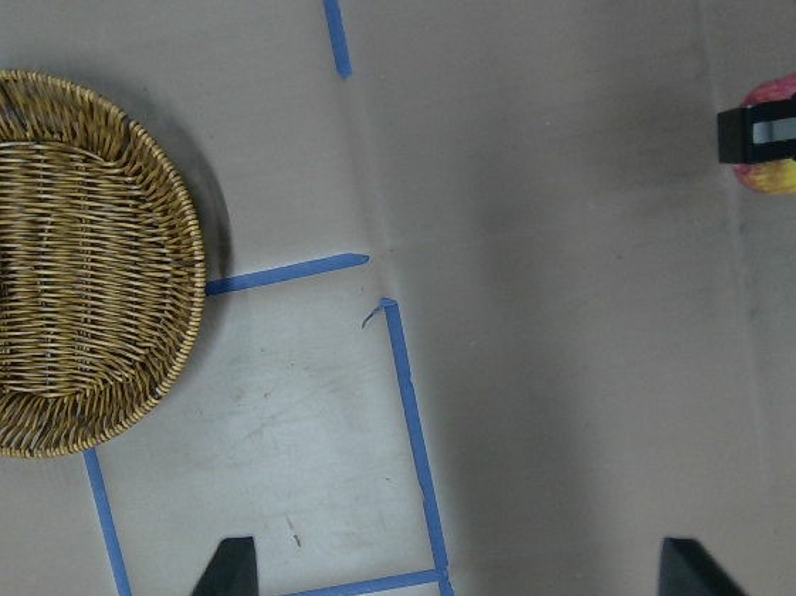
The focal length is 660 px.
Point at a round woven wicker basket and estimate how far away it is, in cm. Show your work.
Pixel: (53, 185)
Edge pixels: (68, 83), (68, 453)
Size in the image = 453 - 83 = 370 px
True size ≈ 23.8 cm
Distance = focal length * true size / size in the image = 660 * 23.8 / 370 = 42.5 cm
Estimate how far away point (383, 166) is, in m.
0.447
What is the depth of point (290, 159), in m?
0.448
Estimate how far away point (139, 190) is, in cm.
44.9
